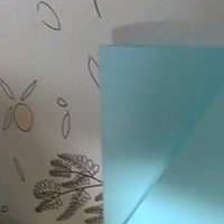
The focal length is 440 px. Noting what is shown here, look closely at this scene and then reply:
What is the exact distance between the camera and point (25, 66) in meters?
0.136

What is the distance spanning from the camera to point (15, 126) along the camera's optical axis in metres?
0.144

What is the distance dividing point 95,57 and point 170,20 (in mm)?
25

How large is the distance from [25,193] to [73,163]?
0.089 ft

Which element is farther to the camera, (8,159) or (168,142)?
(8,159)

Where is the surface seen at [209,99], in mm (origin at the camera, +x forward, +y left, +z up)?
(97, -22, 3)

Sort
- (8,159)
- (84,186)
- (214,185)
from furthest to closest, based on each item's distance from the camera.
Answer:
(8,159), (84,186), (214,185)

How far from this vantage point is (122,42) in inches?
4.40

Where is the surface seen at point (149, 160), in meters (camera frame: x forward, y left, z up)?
(0.110, -0.009, -0.012)

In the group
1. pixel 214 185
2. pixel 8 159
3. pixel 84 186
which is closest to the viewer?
pixel 214 185

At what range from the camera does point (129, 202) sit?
0.116m

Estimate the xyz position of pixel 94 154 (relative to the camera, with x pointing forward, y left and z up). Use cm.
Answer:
(12.4, 0.5, -1.2)

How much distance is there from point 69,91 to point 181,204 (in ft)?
0.154

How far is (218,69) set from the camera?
0.096 metres

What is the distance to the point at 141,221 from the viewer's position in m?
0.107

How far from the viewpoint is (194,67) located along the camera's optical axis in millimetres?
99

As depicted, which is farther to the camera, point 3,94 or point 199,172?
point 3,94

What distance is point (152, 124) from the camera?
0.356ft

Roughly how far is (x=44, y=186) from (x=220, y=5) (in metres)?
0.079

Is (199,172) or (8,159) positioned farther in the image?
(8,159)

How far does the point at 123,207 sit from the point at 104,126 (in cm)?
2.3

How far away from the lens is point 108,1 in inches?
4.43

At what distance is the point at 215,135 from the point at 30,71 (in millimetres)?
66
